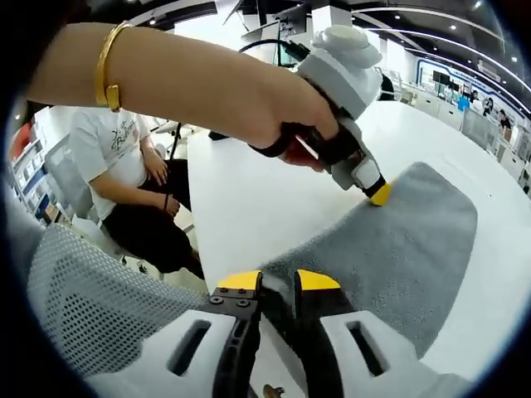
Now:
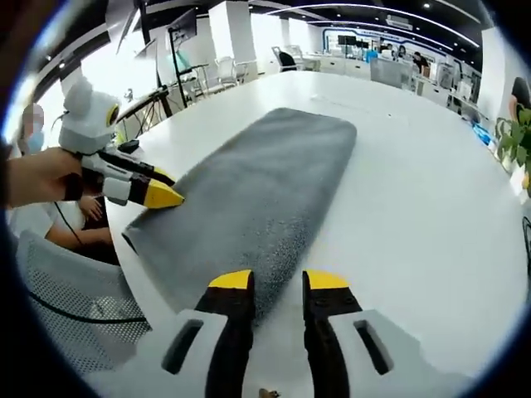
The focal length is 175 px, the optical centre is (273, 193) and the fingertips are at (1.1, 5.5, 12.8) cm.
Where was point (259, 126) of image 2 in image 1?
[407, 179]
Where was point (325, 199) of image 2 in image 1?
[453, 291]
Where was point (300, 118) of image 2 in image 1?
[439, 184]
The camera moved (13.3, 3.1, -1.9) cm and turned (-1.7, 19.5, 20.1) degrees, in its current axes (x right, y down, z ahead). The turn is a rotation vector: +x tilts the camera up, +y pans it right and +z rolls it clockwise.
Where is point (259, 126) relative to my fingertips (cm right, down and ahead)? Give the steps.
Same point in image 1: (407, 179)
Lens distortion: too large to triangulate
Estimated depth ≈ 28.4 cm
Right of the camera ≈ -2.5 cm
Down from the camera ≈ -11.4 cm
Offset = (right, down, depth) − fingertips = (-2.5, -11.4, 28.4) − (1.1, 5.5, 12.8) = (-3.6, -16.9, 15.6) cm
Would the fingertips close on that exact spot? no
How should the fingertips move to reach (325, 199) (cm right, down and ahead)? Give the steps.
Same point in image 1: (453, 291)
Lens distortion: too large to triangulate
Estimated depth ≈ 17.6 cm
Right of the camera = (x − centre x) × depth / focal length = (325 − 273) × 17.6 / 175 = 5.2 cm
Down from the camera = (y − centre y) × depth / focal length = (199 − 193) × 17.6 / 175 = 0.6 cm
Offset = (right, down, depth) − fingertips = (5.2, 0.6, 17.6) − (1.1, 5.5, 12.8) = (4.1, -4.9, 4.8) cm
Would the fingertips close on that exact spot? no
